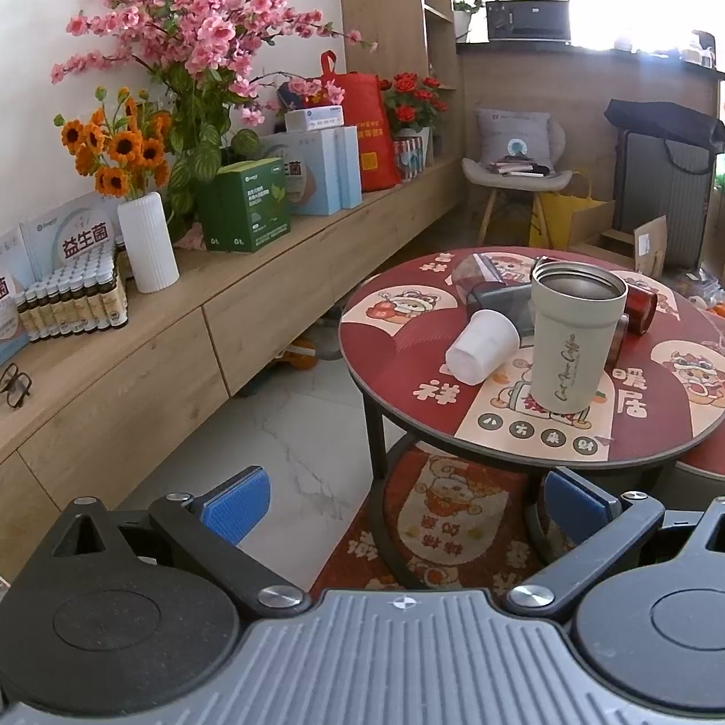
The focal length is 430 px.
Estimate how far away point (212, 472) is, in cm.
98.7
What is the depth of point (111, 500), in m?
0.60
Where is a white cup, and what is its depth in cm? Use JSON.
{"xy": [490, 339], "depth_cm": 45.3}
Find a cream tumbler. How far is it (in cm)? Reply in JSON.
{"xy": [578, 300], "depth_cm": 33.6}
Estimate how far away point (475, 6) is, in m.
1.63
